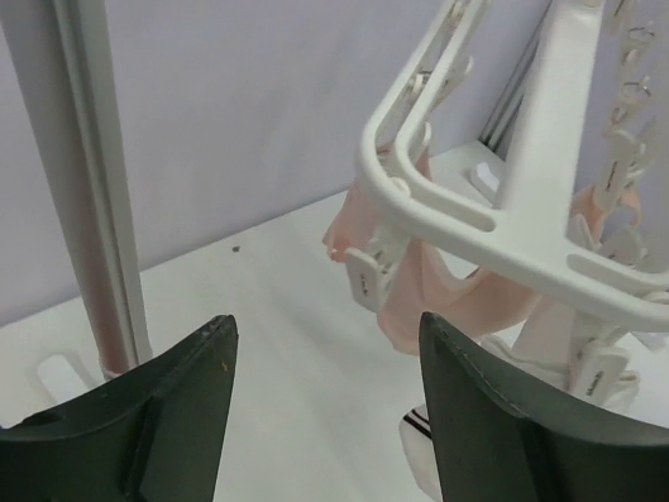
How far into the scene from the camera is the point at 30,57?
9.7 cm

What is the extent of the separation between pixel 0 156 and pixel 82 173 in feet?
1.116

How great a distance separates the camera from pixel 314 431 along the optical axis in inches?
19.45

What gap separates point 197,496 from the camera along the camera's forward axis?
4.11 inches

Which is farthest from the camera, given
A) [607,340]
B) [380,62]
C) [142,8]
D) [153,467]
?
[380,62]

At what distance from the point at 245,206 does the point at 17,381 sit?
1.019 ft

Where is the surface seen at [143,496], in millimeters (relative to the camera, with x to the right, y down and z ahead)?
(-30, 38, 74)

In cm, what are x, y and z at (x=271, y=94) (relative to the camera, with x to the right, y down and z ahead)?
(-6.6, -16.4, 51.8)

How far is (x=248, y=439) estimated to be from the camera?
477 mm

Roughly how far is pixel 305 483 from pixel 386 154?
0.386 m

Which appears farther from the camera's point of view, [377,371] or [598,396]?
[377,371]

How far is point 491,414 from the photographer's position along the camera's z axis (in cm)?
8.1

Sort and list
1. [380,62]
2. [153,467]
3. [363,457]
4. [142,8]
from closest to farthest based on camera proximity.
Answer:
[153,467]
[142,8]
[363,457]
[380,62]

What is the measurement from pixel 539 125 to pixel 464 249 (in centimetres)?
7.4

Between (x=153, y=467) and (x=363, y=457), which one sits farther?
(x=363, y=457)

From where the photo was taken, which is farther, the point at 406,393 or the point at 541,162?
the point at 406,393

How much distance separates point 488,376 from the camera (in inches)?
3.71

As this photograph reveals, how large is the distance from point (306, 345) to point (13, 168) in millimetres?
331

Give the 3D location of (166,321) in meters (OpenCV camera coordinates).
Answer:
(-0.187, 0.079, 0.541)

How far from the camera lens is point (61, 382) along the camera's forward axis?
0.468 metres

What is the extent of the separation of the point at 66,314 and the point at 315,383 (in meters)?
0.280

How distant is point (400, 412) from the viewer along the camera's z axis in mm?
525

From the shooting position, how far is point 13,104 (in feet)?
1.202
